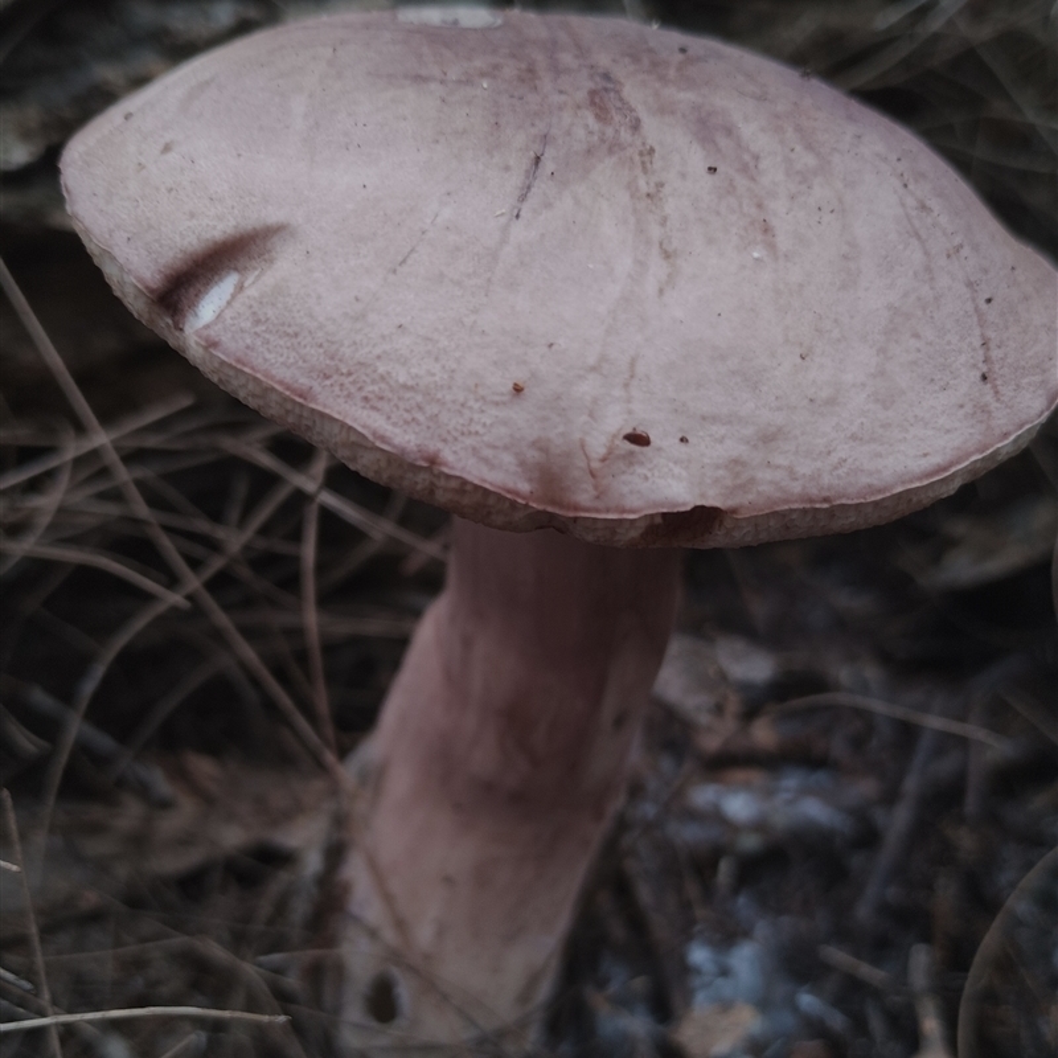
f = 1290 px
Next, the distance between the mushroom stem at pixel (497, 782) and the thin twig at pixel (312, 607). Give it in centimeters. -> around 4 centimeters
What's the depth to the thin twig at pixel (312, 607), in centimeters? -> around 17 centimeters
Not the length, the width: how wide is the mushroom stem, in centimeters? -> around 3 centimeters
